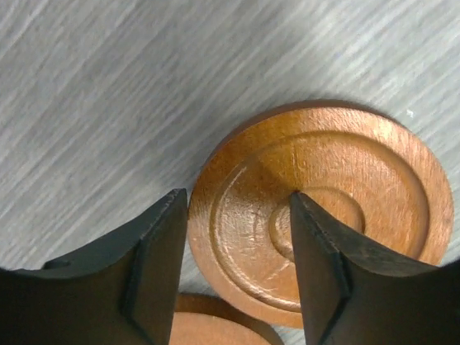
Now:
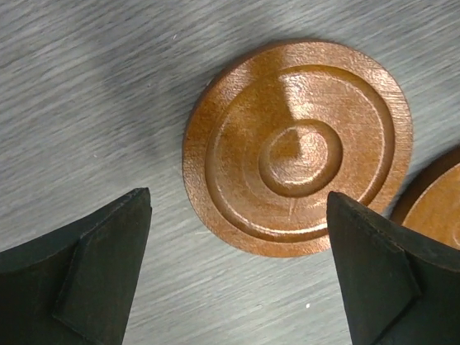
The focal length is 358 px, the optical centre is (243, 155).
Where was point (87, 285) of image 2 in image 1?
on the gripper
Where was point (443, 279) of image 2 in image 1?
on the gripper
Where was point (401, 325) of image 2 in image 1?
on the gripper
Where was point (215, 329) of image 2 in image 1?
out of view
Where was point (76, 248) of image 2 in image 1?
on the gripper
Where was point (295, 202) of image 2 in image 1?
out of view
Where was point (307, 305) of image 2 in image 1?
out of view
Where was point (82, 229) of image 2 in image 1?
on the gripper
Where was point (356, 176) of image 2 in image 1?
out of view
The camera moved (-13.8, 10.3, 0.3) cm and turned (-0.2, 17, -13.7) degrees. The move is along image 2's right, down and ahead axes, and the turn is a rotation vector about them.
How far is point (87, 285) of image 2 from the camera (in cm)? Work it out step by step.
Match in image 1: it moves with the camera, so can't triangulate
Depth by eye ≈ 9.0 cm
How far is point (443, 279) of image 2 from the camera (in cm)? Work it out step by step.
Match in image 1: it moves with the camera, so can't triangulate
Depth by eye ≈ 6.3 cm
